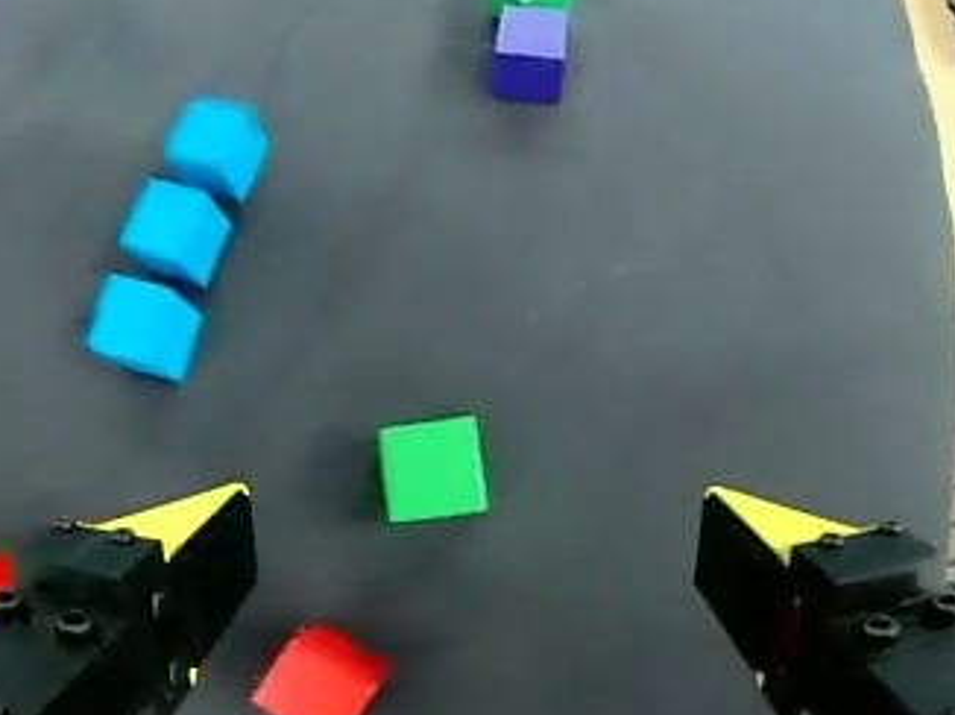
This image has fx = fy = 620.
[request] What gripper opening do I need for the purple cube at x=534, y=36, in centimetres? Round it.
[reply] It measures about 3 centimetres.
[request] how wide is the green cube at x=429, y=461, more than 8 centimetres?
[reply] no
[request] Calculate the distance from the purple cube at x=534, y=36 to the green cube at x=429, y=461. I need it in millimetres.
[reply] It's about 175 millimetres.
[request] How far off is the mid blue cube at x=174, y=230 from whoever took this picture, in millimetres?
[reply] Roughly 218 millimetres.
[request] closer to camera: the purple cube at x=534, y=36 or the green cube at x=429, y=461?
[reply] The nearer one is the green cube.
